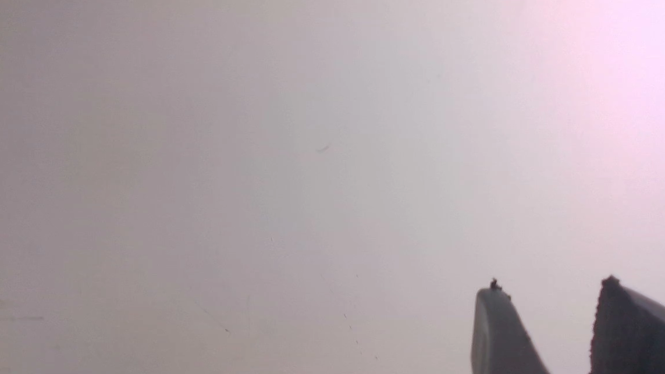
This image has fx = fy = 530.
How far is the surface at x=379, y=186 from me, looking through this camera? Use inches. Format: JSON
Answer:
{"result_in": 16}
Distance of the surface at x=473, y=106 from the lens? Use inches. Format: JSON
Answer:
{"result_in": 16}
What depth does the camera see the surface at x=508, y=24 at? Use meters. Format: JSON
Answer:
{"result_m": 0.42}
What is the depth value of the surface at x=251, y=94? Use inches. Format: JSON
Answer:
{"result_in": 15}
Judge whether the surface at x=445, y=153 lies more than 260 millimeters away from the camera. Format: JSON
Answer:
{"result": true}
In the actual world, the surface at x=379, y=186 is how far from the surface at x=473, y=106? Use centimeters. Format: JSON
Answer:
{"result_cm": 10}
